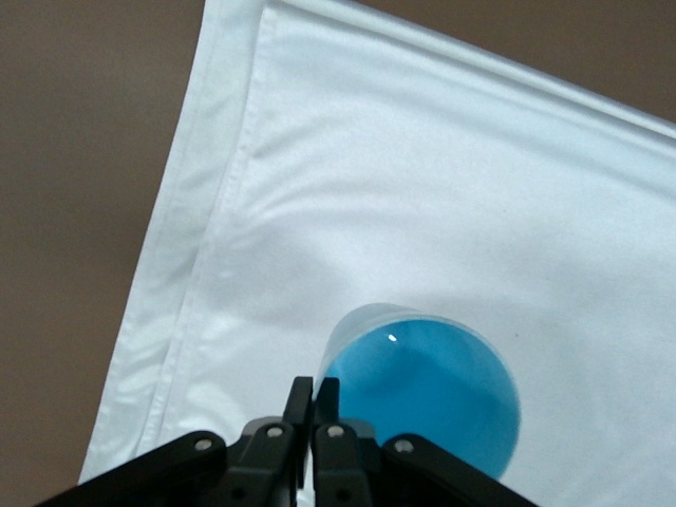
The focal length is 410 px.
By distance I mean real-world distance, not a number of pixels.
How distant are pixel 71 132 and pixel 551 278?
362 mm

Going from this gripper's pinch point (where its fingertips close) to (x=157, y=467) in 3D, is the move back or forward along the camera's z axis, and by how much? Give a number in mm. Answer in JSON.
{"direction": "back", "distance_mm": 64}

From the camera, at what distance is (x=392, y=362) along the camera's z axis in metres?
0.235

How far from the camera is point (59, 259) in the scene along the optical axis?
309 millimetres

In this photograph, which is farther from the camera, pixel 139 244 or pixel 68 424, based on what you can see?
pixel 68 424

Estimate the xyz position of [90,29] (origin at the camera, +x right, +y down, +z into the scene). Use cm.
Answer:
(-17.1, -15.6, 27.6)

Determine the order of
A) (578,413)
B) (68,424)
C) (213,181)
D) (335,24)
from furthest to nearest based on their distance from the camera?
(68,424)
(578,413)
(213,181)
(335,24)

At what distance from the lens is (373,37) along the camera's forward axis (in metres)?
0.267

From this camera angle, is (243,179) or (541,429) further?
(541,429)

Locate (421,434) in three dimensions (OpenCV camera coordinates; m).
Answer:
(0.040, 0.088, 0.202)

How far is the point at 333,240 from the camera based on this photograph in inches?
11.67

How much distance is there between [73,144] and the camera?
292 mm

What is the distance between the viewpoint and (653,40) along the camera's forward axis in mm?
265

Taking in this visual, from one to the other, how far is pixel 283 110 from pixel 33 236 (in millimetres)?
212

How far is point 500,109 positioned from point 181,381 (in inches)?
12.19

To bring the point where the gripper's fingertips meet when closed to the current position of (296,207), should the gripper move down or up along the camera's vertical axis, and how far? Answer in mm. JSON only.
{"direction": "up", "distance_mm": 98}

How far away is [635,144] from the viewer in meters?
0.275

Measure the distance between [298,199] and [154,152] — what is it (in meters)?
0.108

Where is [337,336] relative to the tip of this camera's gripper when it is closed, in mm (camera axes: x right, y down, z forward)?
(8, -12, 100)

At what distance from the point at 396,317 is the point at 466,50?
0.183 metres

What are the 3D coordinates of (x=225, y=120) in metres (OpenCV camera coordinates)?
(-0.081, -0.095, 0.284)

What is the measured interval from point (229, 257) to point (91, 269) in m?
0.109

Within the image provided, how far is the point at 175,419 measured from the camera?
0.328 meters

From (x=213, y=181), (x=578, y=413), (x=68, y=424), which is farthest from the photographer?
(x=68, y=424)

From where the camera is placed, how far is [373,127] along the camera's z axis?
0.280 m

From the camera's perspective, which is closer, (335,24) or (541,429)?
(335,24)

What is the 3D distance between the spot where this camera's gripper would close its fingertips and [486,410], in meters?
0.079
